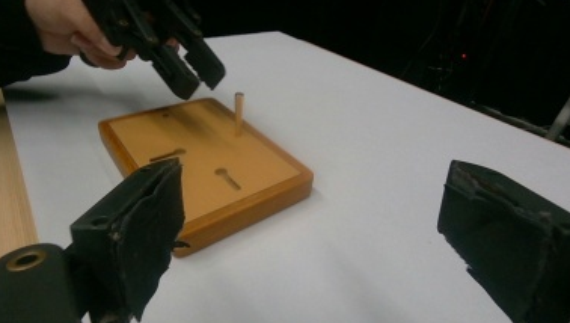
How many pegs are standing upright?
One peg
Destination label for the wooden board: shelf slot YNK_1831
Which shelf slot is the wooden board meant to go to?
YNK_1831
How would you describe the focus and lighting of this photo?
The photo is slightly soft and grainy, with a bright tabletop against a very dark background.
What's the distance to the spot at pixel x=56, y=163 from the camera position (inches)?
10.9 inches
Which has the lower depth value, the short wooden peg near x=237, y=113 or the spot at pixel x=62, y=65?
the short wooden peg near x=237, y=113
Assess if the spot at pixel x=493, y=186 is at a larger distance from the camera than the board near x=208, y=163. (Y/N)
N
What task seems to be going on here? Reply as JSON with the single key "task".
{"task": "placing or removing pegs in a wooden board"}
